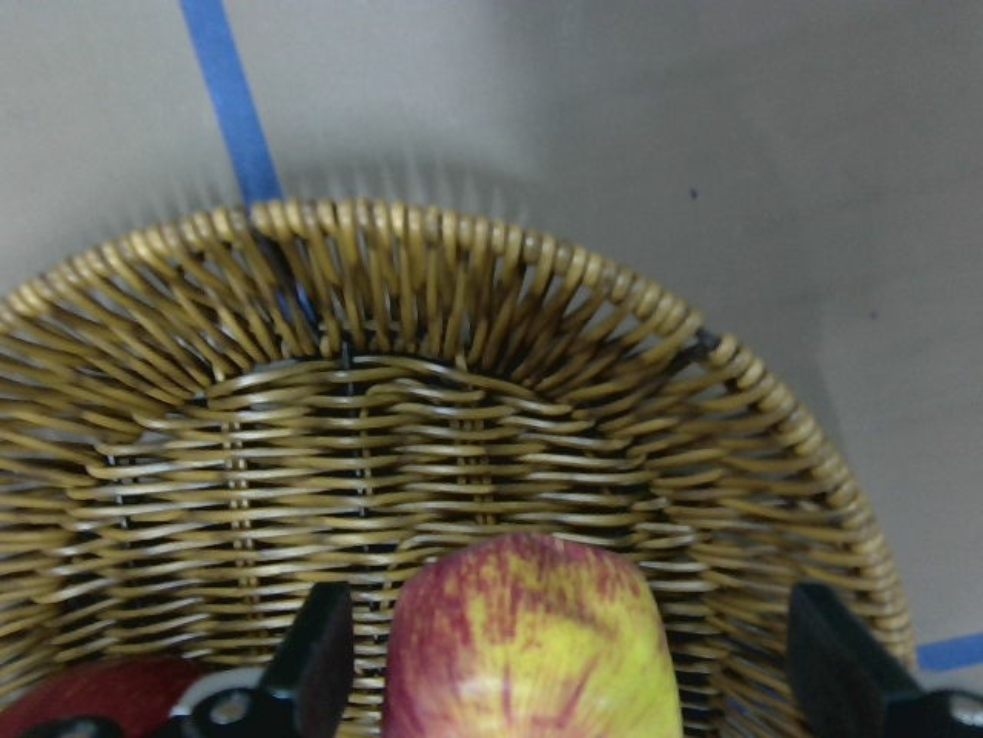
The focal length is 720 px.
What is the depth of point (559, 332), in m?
0.157
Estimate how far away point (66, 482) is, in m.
0.177
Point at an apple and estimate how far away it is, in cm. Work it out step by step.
Pixel: (527, 634)
Opposite edges: (390, 635), (664, 635)
Apparent span = 664 - 390 = 274 px
Real span ≈ 5.4 cm
Distance from the camera = focal length * real span / apparent span = 720 * 5.4 / 274 = 14.2 cm
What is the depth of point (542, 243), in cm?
13.4
